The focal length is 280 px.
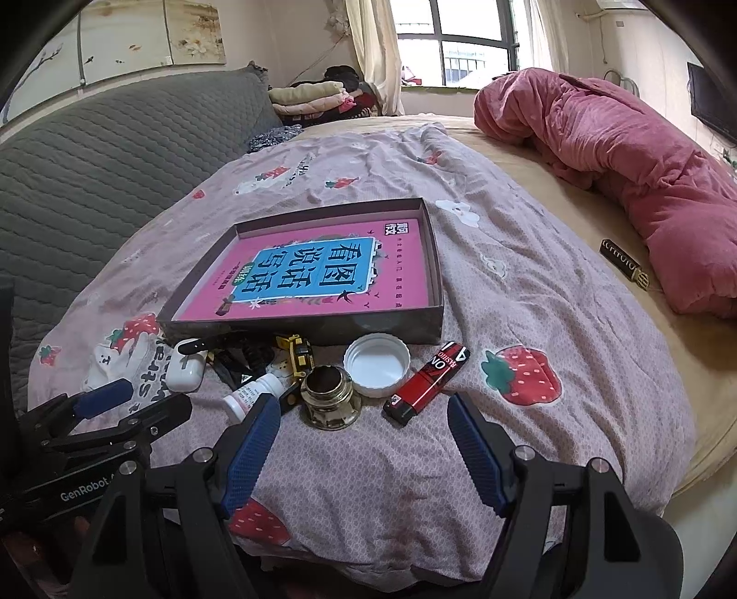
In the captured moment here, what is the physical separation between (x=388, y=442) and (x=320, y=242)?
0.910 ft

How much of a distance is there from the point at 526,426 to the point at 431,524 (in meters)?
0.091

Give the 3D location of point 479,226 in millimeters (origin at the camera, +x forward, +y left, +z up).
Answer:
(370, -165, 139)

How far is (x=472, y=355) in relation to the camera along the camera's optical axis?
0.212 meters

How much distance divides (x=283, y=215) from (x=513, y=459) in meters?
0.423

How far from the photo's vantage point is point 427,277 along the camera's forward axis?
10.90 inches

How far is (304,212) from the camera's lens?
391 mm

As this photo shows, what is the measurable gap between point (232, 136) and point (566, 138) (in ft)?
4.530

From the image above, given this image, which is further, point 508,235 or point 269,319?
point 508,235

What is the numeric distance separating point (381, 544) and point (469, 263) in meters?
0.274

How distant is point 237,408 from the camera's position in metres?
0.181

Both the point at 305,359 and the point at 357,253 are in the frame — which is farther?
the point at 357,253

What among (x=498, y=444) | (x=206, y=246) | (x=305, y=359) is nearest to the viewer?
(x=498, y=444)

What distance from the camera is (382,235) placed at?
35.8cm

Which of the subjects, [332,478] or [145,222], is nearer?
[332,478]

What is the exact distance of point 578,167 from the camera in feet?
1.432

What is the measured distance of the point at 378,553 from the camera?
0.139 meters

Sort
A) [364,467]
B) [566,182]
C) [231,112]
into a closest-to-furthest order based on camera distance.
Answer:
[364,467], [566,182], [231,112]

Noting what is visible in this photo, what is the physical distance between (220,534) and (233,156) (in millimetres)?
1467

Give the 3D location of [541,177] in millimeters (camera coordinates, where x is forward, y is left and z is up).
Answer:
(532, -434, 358)

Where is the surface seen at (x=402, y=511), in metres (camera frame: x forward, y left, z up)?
(0.147, -0.023, -0.117)

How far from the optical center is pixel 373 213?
0.383 metres

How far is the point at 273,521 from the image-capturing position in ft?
0.517
